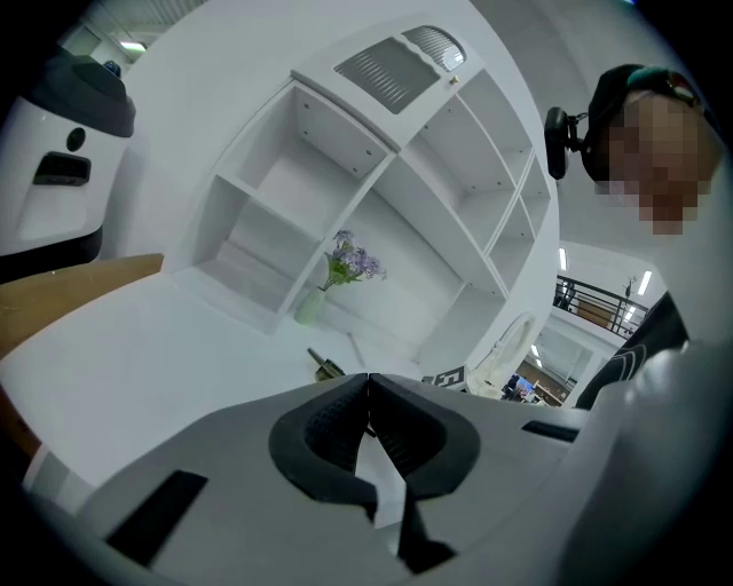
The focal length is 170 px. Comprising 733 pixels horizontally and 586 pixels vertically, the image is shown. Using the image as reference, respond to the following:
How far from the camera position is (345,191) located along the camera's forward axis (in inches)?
21.33

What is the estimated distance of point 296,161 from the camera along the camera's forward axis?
1.516 feet

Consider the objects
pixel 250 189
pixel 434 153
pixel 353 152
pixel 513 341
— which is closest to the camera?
pixel 250 189

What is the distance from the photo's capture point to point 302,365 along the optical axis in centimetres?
36.2

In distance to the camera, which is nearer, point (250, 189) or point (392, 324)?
point (250, 189)

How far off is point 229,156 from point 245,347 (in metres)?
0.38

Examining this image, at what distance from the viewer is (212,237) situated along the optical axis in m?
0.37

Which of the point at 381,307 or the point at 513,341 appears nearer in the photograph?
the point at 381,307

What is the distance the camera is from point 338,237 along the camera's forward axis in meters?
0.43

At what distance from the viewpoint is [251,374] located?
24.7 cm

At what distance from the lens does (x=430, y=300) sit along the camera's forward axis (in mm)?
810

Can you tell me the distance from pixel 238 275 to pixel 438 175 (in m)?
0.85

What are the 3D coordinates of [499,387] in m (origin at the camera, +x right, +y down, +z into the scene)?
(1.488, 1.077, 1.523)

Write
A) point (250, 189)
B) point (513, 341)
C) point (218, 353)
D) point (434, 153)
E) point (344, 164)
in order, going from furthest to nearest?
point (513, 341) → point (434, 153) → point (344, 164) → point (250, 189) → point (218, 353)

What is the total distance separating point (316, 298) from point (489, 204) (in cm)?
73.4

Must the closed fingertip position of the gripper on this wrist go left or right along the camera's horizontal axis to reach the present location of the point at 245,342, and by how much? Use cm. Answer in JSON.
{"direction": "left", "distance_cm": 25.4}

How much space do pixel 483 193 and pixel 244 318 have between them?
0.96m

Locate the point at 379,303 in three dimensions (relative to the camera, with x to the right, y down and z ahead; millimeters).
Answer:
(50, 50, 725)

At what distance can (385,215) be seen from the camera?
615 millimetres

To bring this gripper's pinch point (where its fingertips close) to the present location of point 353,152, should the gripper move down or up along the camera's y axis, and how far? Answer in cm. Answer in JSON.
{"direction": "up", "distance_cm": 42.7}

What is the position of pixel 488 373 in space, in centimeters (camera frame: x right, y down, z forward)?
(109.1, 74.0, 129.5)

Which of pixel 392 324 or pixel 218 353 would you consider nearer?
pixel 218 353

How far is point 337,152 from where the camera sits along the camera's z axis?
0.43 meters

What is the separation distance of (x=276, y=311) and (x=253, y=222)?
0.984 ft

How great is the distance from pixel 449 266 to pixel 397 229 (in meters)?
0.33

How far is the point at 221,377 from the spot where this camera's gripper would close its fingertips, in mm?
261

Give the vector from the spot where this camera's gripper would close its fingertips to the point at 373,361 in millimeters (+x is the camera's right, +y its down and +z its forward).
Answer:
(15, 201, 501)
